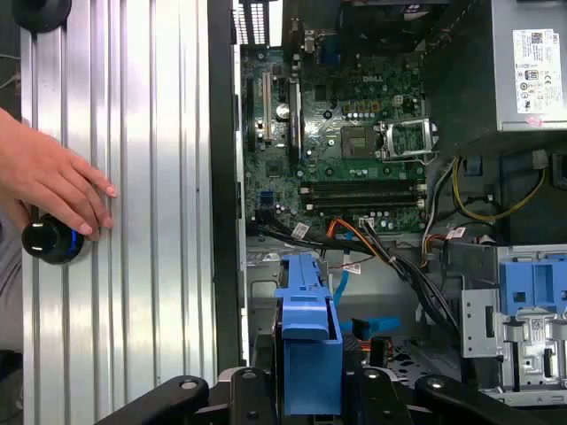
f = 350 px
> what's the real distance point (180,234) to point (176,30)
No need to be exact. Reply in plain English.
Roughly 28 centimeters in a straight line.
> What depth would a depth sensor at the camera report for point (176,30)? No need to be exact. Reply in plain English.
About 48 centimeters.
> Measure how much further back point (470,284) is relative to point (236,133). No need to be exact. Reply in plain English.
Estimated 5 centimeters.
